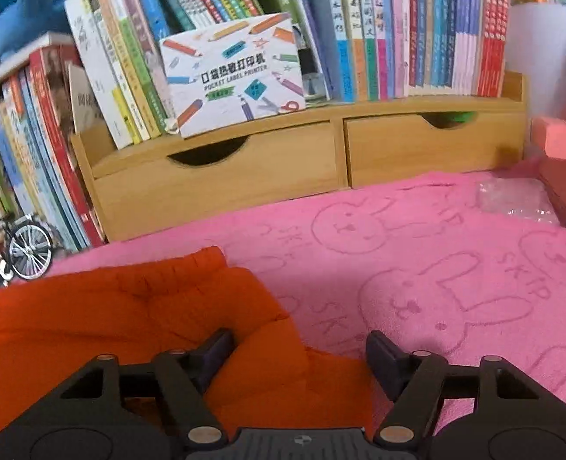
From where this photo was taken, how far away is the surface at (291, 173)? Maybe 0.295 metres.
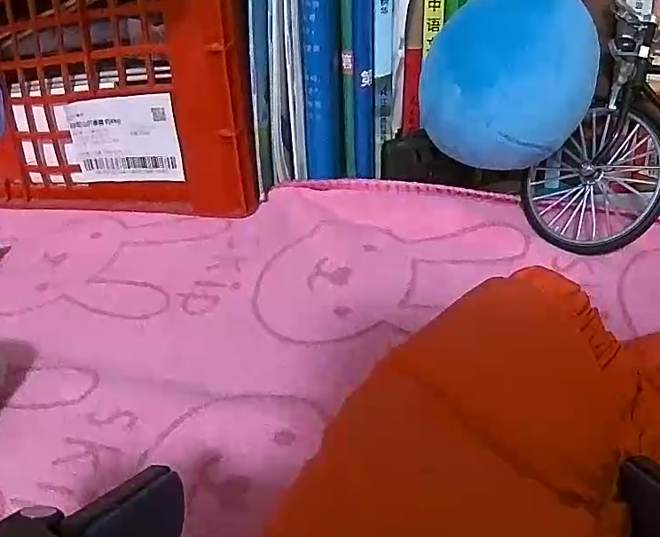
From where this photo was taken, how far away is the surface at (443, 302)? Maybe 0.222 metres.
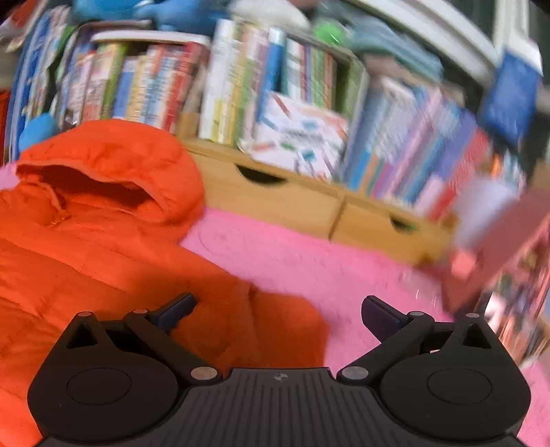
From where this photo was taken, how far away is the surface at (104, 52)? Maybe 0.241 metres.
